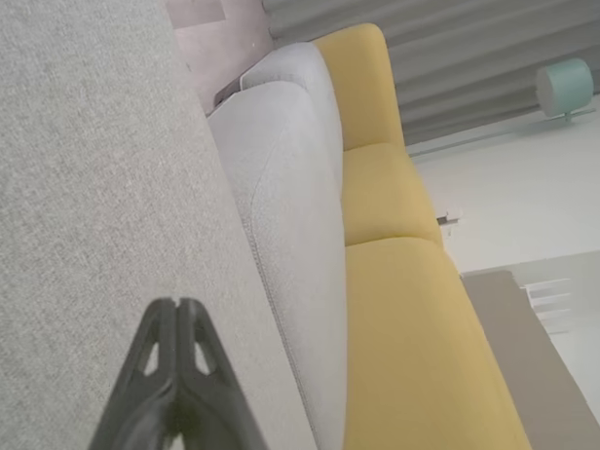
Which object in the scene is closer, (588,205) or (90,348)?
(90,348)

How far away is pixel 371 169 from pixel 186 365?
2450 millimetres

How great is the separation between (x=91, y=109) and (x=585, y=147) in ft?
10.393

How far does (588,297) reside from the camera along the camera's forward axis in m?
2.061

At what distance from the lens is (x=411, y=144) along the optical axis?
12.518 ft

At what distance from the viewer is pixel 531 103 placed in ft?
12.208

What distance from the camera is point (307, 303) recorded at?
74.7 cm

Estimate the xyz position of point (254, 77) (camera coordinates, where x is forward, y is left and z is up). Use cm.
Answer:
(177.9, 16.7, 52.8)

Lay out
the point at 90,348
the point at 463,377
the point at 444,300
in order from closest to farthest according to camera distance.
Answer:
the point at 90,348 < the point at 463,377 < the point at 444,300

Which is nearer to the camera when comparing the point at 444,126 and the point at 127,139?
the point at 127,139

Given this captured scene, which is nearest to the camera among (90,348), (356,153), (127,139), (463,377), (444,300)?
(90,348)

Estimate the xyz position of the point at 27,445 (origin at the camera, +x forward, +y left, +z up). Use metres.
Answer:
(0.132, 0.086, -0.071)

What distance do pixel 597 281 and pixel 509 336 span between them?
57.7cm

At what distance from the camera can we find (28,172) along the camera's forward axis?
0.161 m

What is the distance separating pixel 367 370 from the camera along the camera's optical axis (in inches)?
45.34

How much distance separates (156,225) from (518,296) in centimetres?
182.3

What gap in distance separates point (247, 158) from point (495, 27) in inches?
127.53

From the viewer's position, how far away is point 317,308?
794mm

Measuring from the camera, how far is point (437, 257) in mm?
1638

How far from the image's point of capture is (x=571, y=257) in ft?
6.587

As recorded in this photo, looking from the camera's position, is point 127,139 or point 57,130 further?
point 127,139

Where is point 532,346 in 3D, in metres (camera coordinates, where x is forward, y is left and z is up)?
(1.613, -0.686, -0.373)

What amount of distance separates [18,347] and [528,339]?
5.652 feet
